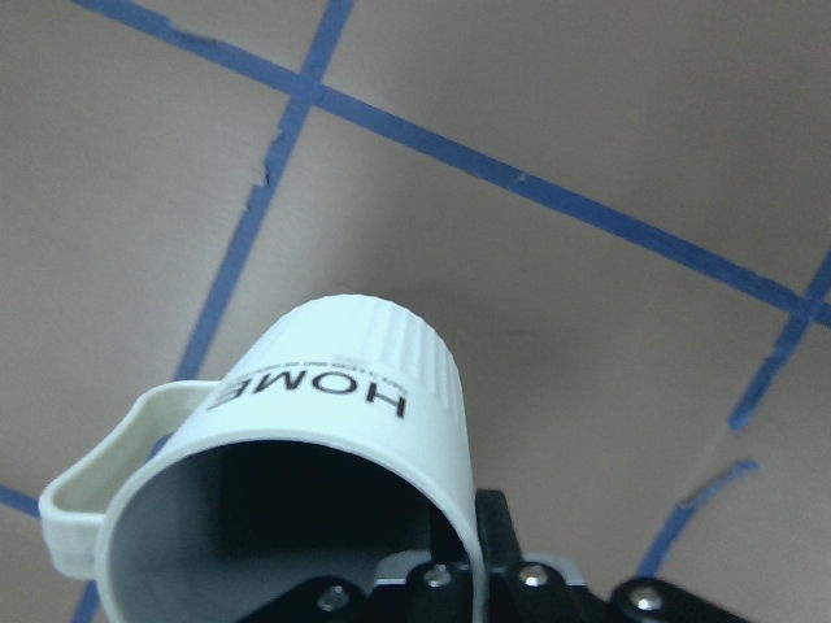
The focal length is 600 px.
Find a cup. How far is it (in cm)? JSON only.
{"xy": [307, 466], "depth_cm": 21.1}
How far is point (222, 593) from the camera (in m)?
0.15
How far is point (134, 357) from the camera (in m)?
0.28
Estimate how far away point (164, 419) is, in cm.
19.3
